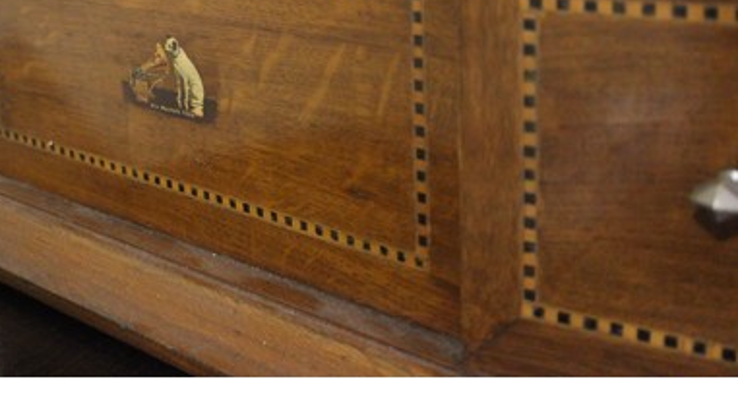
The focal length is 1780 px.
Tell me the distance from the viewpoint to the hmv dog logo decal located at (171, 84). I need it in inches. Round it. Answer: About 32 in.
